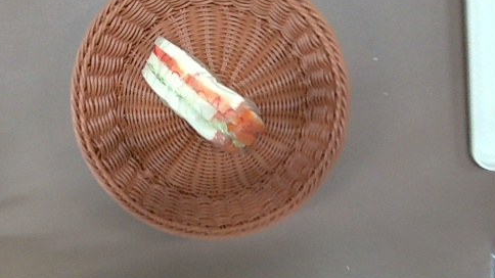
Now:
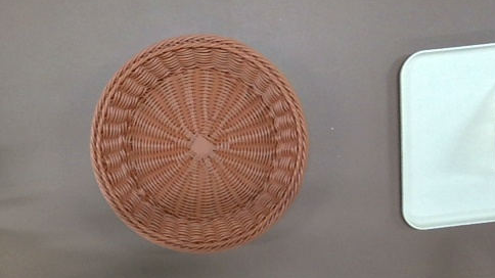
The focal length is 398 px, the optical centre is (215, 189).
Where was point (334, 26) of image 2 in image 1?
out of view
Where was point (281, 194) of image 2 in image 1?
[320, 155]
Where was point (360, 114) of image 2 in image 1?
[411, 35]
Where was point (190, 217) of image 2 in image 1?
[211, 194]
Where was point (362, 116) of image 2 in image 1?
[414, 36]
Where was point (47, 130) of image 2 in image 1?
[22, 115]
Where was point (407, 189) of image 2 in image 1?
[476, 123]
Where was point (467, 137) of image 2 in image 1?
out of view
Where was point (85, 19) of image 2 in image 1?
out of view
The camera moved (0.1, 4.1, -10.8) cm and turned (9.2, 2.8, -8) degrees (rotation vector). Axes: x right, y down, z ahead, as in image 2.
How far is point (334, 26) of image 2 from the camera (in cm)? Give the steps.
Match in image 1: out of view, so can't triangulate
Depth by eye ~ 56.0 cm
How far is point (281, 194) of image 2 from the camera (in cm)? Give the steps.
Match in image 1: (320, 155)
Lens distortion: small
With the camera's turn undone = (320, 155) rotated by (-9.2, -2.8, 8) degrees = (299, 232)
Shift in y = 232 - 194 = 38 px
Pixels from centre = 232 - 189 = 43 px
Depth = (focal length * move down - pixels from centre * move ahead) / shift = (398 * 4.1 - 43 * (-10.8)) / 38 = (1631.8 - (-464.4)) / 38 = 2096.2 / 38 = 55.2 cm
